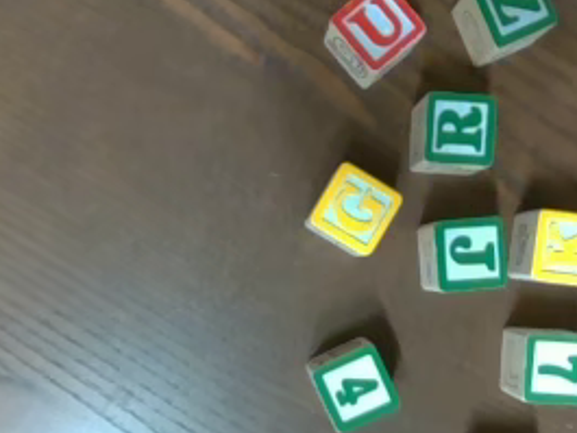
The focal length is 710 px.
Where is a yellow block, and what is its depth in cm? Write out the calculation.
Location: (358, 205)
Opposite edges: (336, 242), (374, 178)
Apparent size = √((374 - 336)² + (242 - 178)²) = 74 px
True size ≈ 3.1 cm
Depth = focal length × true size / apparent size = 710 × 3.1 / 74 = 29.7 cm
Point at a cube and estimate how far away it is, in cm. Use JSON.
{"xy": [504, 11], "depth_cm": 29.7}
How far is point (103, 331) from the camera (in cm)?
32.9
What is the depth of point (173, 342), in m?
0.33
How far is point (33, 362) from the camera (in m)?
0.33
